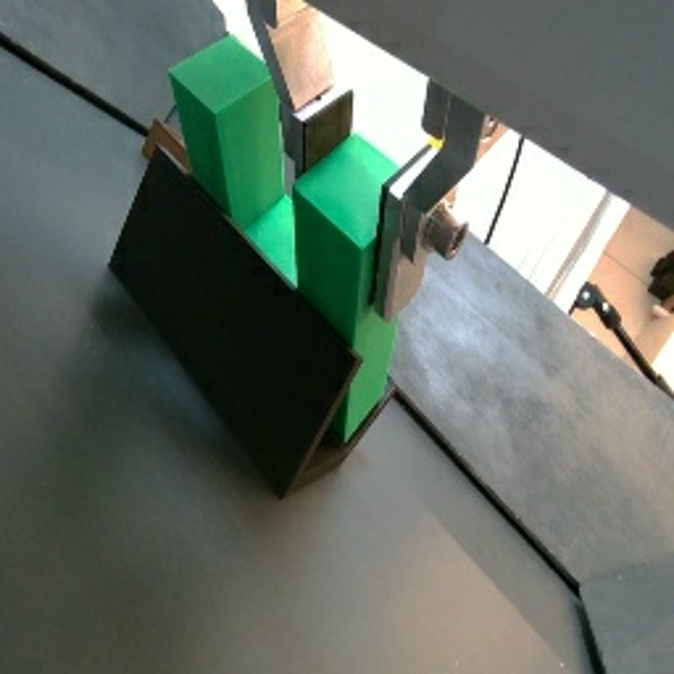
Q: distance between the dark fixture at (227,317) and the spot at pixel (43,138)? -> 8 inches
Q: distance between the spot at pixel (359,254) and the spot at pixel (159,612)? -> 3 inches
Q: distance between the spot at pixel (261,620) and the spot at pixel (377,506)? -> 4 inches
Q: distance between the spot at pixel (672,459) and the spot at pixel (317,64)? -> 16 inches
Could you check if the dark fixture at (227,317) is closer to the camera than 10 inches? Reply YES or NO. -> YES
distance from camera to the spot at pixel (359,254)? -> 5 inches
